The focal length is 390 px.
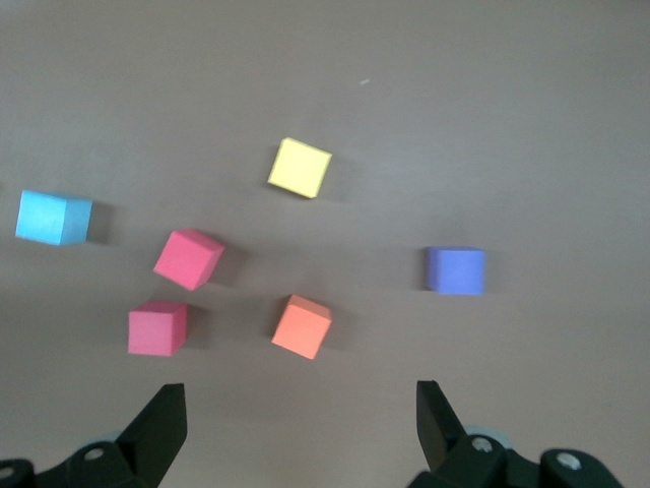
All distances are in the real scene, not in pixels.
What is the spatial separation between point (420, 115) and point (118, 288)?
51.2cm

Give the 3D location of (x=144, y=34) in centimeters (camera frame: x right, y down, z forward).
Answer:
(-25.7, -29.8, 54.8)

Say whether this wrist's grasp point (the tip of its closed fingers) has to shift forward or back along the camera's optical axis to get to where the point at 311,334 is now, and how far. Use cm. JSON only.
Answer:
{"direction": "forward", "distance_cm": 36.6}

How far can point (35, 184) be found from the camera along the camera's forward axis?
56.8cm

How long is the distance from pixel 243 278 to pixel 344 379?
219 millimetres

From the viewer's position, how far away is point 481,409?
604 millimetres

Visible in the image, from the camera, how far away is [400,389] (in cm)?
60.2

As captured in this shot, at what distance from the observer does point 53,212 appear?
1.673ft

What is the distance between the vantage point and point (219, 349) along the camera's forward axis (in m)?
0.60

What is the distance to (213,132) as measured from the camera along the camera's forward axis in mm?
561

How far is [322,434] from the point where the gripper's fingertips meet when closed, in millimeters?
503

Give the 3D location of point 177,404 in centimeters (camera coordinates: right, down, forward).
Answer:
(-5.4, 5.7, 14.1)

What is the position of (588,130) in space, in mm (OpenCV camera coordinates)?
(376, -165, 560)

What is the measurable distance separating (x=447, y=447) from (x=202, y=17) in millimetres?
611

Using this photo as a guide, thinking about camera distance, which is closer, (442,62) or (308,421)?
(442,62)

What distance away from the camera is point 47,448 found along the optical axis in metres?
0.61

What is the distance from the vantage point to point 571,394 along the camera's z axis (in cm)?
60.1

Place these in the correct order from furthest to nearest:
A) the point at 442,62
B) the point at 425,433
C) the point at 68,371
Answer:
the point at 68,371 > the point at 442,62 > the point at 425,433

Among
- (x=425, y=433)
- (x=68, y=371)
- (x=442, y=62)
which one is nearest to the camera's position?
(x=425, y=433)

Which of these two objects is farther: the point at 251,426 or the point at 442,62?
the point at 251,426

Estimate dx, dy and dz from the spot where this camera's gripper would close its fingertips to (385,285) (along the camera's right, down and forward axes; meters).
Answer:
(0.097, -0.001, 0.421)

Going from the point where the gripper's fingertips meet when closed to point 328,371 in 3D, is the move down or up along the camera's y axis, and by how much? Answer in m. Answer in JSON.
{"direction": "down", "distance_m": 0.132}

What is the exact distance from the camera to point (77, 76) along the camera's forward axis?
553 mm

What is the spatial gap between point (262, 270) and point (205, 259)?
9.3 centimetres

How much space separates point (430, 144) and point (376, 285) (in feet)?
0.71

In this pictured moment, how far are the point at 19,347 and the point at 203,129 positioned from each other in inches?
16.96

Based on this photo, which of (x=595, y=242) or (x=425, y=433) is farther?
(x=595, y=242)
